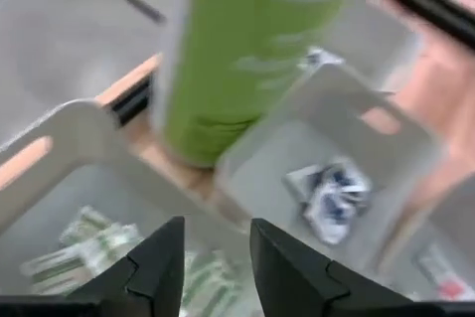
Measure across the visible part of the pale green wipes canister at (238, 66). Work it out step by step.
Physical span ≈ 9.6 cm
Endpoints: (169, 24), (283, 93)
Span in pixels = √((283 − 169)² + (93 − 24)²) = 133 px
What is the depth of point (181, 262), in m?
0.09
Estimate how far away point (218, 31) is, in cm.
18.5
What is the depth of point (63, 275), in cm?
24.3
